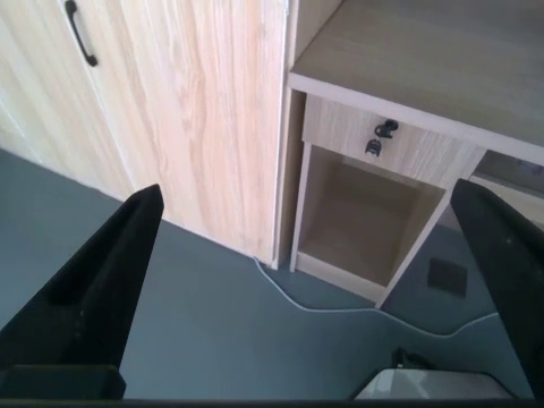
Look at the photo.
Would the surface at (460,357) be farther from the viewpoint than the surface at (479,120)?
Yes.
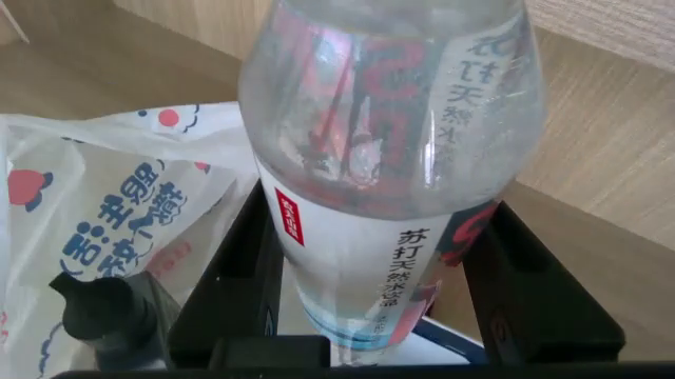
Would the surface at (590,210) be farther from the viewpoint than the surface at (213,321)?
Yes.
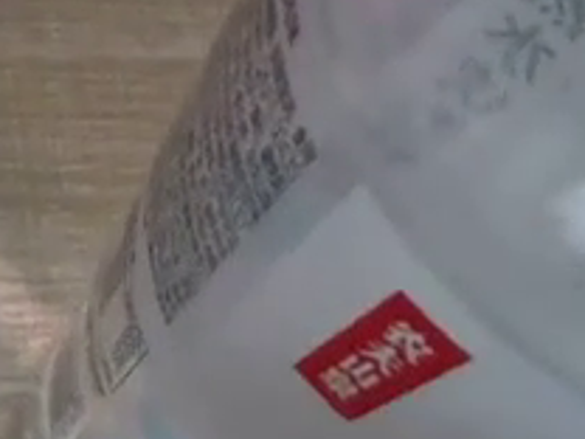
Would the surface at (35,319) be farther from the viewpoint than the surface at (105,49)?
No.
